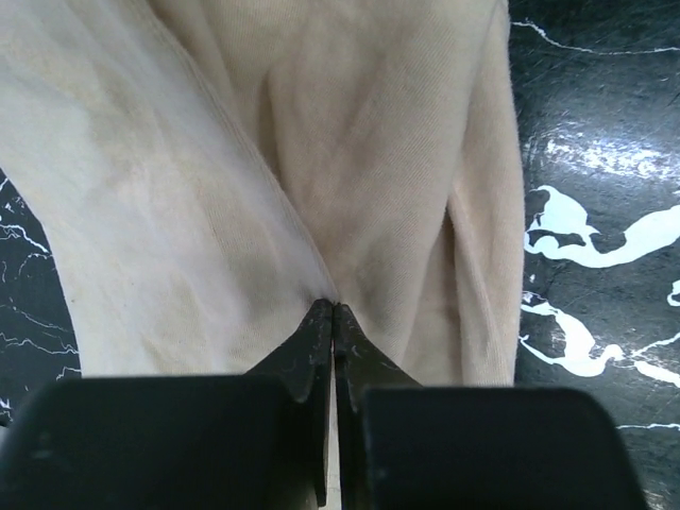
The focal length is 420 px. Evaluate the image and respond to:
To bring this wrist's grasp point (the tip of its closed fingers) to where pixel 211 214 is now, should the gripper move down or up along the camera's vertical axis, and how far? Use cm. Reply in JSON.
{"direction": "up", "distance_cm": 3.6}

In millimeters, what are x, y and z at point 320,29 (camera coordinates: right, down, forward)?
(-7, -71, 128)

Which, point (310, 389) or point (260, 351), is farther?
point (260, 351)

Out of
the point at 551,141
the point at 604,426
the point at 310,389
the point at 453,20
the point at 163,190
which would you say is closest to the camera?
the point at 604,426

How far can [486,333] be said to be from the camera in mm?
139

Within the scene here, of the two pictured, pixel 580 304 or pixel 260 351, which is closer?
pixel 580 304

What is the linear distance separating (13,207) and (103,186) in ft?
0.333

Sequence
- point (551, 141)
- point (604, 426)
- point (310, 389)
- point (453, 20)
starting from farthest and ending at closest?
point (551, 141) > point (453, 20) > point (310, 389) > point (604, 426)

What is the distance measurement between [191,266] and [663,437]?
0.183 metres

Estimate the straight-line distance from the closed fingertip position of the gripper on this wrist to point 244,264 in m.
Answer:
0.040

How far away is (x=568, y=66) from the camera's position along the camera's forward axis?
4.94 inches

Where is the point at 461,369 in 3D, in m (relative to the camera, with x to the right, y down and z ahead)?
(0.045, 0.041, 0.155)

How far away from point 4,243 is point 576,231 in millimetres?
283

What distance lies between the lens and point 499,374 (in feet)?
0.461

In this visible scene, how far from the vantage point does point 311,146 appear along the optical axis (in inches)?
5.39

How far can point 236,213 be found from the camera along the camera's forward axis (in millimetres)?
153

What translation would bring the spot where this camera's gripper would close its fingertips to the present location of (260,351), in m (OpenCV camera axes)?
(-0.031, 0.018, 0.019)

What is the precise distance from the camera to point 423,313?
15.4cm

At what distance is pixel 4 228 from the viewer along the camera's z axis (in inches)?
8.93

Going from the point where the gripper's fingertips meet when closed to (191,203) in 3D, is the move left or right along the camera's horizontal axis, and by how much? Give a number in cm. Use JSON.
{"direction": "left", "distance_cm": 5.4}

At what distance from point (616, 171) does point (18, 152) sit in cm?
22.2

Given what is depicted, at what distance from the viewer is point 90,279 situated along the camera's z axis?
0.189 metres

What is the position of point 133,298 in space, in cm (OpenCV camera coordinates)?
(-9.3, 1.7, 18.4)

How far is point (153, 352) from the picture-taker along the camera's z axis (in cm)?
18.9

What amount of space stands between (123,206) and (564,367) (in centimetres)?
17.7
